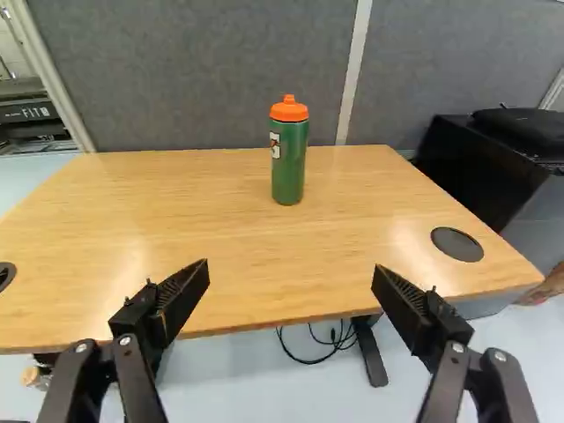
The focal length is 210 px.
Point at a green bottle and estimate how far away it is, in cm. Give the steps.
Pixel: (289, 167)
Edge pixels: (289, 94), (289, 204)
Apparent size = 204 - 94 = 110 px
Actual size ≈ 21.6 cm
Depth = focal length · actual size / apparent size = 210 · 21.6 / 110 = 41.2 cm
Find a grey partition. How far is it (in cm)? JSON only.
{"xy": [219, 71], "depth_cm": 60.1}
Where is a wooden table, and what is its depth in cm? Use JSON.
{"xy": [195, 229], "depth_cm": 41.3}
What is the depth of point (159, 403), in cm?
7.9
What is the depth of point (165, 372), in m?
0.82
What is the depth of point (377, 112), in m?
0.75
